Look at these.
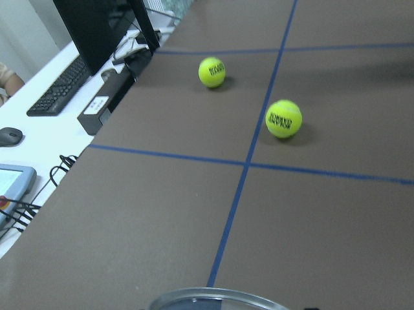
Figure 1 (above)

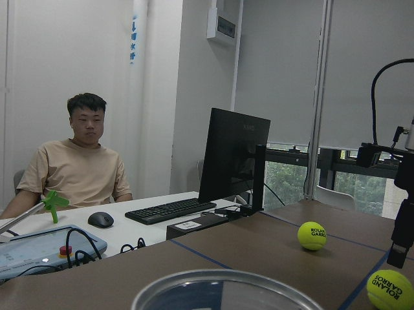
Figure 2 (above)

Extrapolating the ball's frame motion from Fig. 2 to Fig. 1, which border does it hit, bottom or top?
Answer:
top
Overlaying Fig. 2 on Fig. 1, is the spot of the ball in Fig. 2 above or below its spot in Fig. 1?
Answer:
below
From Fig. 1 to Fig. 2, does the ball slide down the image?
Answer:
yes
